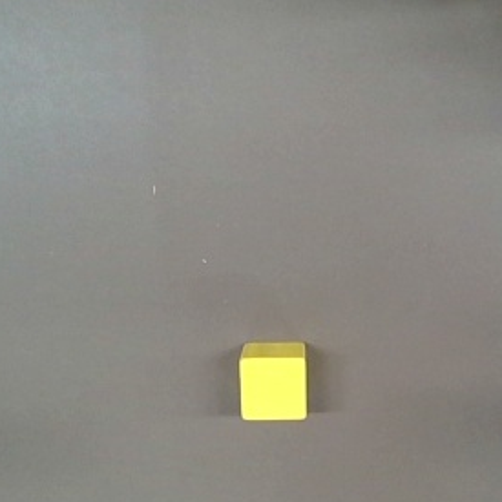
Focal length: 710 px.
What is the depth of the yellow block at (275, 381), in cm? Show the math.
Physical span ~ 4.8 cm
Opposite edges: (241, 381), (305, 381)
Span in the image = 305 - 241 = 64 px
Distance from the camera = focal length * physical span / span in the image = 710 * 4.8 / 64 = 53.2 cm
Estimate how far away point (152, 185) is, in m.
0.56
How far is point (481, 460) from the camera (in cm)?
59.9
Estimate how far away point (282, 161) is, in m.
0.55
